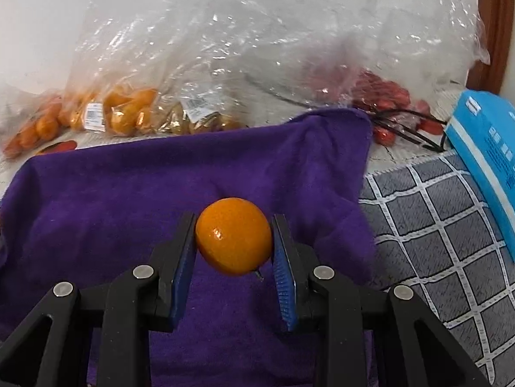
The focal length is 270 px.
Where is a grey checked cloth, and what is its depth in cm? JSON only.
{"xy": [440, 239], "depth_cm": 15.1}
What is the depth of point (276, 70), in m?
0.25
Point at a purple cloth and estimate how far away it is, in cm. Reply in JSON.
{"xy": [81, 215], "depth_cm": 22.8}
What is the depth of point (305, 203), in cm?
18.5
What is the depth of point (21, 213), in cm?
22.1
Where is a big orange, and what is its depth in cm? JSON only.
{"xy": [232, 231], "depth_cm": 9.9}
